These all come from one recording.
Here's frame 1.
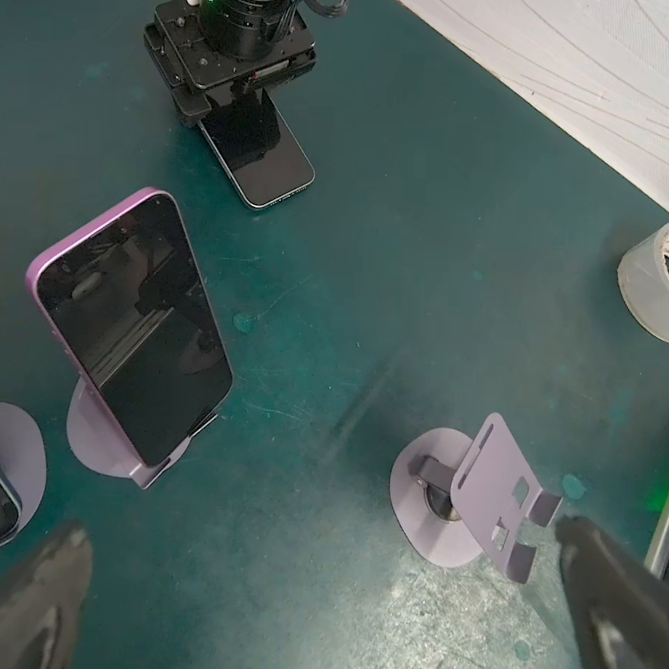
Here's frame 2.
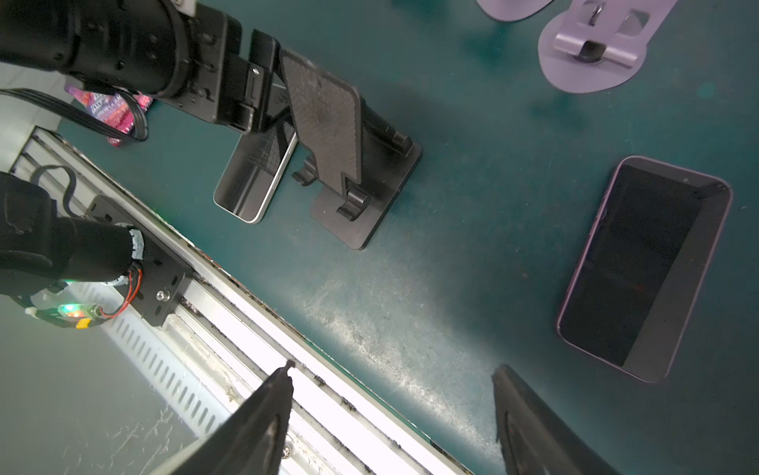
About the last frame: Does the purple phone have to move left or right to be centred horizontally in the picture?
left
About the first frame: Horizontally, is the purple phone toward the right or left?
left
